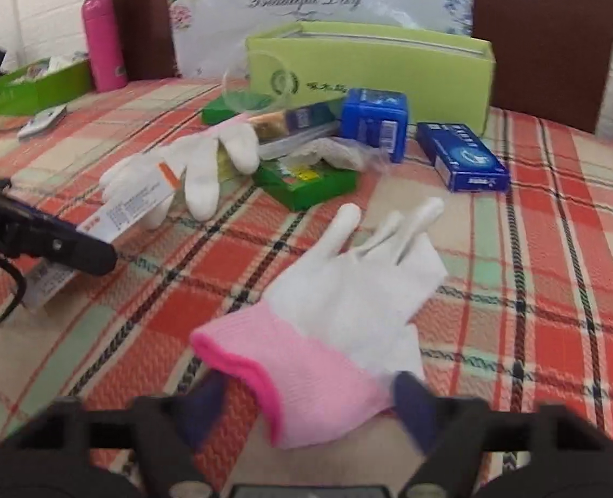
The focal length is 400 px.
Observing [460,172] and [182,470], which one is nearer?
[182,470]

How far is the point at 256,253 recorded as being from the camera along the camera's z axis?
252mm

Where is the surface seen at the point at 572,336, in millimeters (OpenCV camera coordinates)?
(153, 48, 190)

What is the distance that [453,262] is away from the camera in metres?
0.24

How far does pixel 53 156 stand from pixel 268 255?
34.5 cm

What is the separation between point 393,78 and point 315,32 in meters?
0.21

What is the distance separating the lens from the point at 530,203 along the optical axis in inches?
11.85

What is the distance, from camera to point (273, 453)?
0.485 feet

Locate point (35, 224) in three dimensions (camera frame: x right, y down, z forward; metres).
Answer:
(-0.115, -0.013, 0.143)

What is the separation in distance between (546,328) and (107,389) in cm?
23.7

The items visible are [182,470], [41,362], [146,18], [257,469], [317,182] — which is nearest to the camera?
[182,470]

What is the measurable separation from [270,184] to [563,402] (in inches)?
9.60

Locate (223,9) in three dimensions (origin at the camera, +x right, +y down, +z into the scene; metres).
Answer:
(-0.131, -0.386, 0.551)

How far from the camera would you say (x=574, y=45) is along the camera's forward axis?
40.1 cm

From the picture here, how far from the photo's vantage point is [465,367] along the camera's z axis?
17.9 cm

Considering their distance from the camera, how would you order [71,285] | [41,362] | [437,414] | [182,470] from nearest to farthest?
[182,470] → [437,414] → [41,362] → [71,285]

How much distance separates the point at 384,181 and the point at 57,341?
0.872 feet

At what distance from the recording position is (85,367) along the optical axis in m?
0.18

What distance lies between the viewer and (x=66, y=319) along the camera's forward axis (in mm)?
205

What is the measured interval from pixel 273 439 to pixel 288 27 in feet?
1.73

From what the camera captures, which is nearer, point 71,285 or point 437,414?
point 437,414

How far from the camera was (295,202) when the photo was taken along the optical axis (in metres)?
0.28

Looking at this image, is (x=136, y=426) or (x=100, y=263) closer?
(x=136, y=426)
